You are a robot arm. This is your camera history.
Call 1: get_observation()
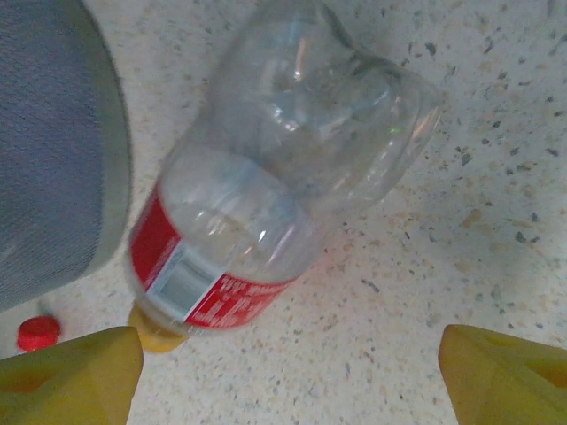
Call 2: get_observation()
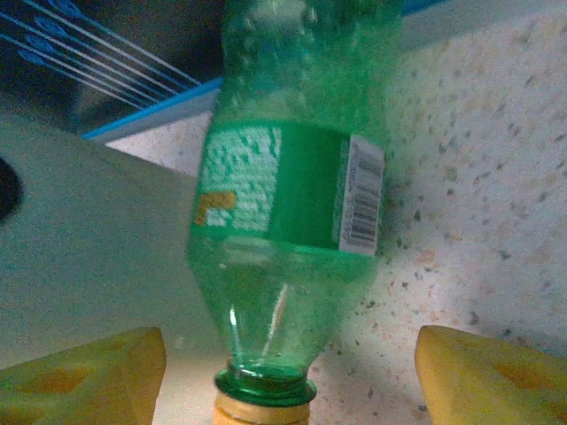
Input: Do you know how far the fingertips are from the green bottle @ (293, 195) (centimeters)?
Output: 4.0 centimetres
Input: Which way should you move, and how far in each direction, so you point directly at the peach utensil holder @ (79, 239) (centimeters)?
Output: 6.7 centimetres left, 1.7 centimetres up
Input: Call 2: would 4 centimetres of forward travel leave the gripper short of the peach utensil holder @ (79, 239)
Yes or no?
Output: No
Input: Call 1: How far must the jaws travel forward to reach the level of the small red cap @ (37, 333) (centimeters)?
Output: 15.3 centimetres
